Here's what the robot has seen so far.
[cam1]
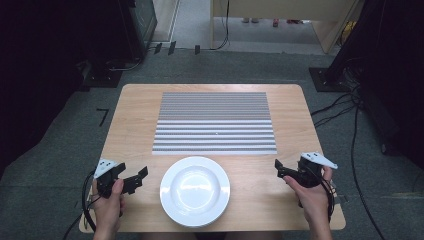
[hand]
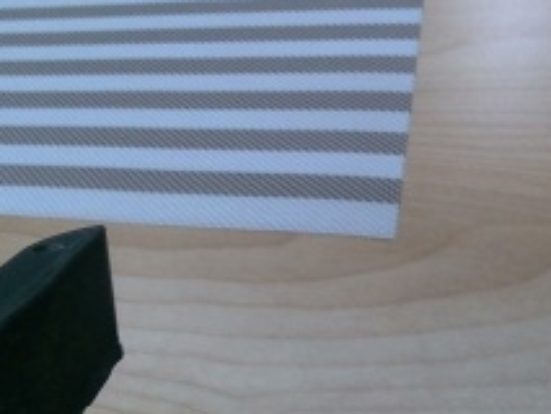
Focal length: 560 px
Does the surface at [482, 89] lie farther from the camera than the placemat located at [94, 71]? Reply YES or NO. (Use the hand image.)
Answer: NO.
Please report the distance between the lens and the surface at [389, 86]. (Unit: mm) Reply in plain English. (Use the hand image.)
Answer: From where the picture was taken, the surface at [389, 86] is about 229 millimetres away.
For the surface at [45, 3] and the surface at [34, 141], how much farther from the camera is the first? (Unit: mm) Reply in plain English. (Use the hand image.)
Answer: Along the depth axis, the surface at [45, 3] lies beyond the surface at [34, 141] by 69 millimetres.
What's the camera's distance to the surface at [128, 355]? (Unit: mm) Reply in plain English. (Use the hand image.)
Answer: In camera coordinates, the surface at [128, 355] has a depth of 183 millimetres.
